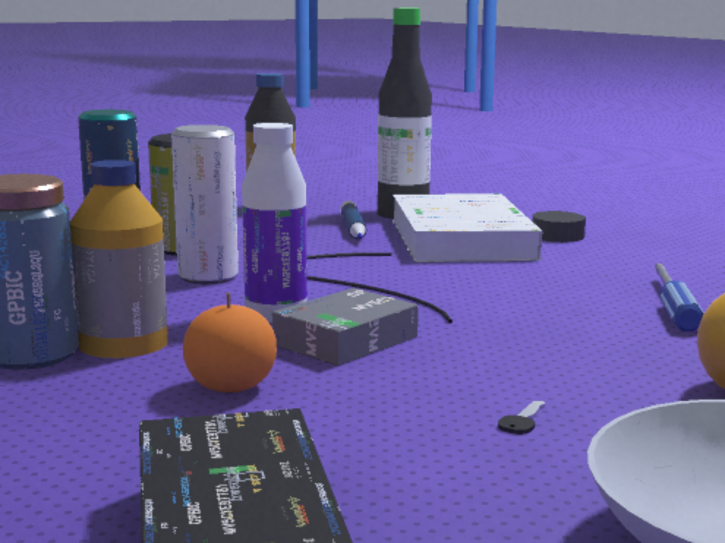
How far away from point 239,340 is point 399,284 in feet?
0.990

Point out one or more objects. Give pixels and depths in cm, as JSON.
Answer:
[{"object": "book", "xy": [465, 229], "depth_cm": 104.7}, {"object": "key", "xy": [520, 420], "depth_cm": 66.0}, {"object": "bottle", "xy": [119, 267], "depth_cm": 76.0}, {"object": "box", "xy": [344, 325], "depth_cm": 76.6}]

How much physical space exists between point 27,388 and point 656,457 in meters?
0.407

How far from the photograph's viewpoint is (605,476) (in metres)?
0.522

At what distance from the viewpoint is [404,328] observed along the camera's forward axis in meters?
0.810

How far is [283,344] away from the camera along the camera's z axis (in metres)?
0.796

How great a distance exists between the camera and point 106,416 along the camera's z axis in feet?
2.216

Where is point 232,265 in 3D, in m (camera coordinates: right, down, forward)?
(-0.115, -0.005, 0.967)

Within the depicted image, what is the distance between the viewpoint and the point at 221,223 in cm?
94.9

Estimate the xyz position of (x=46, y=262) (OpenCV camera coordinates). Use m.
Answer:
(-0.211, -0.006, 0.738)

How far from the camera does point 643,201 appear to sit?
1.346 meters

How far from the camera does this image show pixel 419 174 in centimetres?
121.7

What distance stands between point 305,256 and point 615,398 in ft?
0.925

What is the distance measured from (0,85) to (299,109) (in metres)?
0.777

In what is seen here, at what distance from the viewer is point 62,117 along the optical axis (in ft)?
6.644
